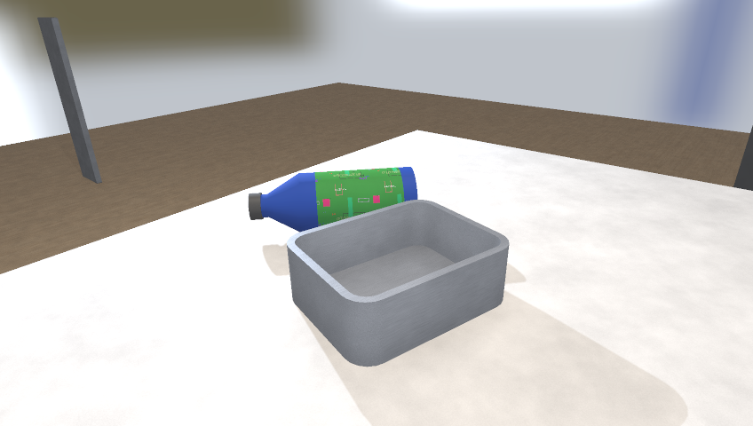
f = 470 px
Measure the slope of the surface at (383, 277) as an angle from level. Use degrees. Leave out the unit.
0

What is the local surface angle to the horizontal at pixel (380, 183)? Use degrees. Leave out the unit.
38

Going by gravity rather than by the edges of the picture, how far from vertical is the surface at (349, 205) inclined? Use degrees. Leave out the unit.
13

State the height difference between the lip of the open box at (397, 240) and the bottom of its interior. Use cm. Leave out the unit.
4.9

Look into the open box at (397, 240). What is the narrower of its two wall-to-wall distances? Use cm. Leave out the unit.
11.4

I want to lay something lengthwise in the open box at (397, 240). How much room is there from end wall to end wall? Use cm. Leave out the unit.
14.7

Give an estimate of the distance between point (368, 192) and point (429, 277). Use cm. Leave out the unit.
18.3

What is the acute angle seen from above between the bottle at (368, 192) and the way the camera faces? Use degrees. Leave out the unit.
83

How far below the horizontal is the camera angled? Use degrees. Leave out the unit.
24

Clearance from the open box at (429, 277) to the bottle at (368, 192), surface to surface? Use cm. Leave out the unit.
2.8

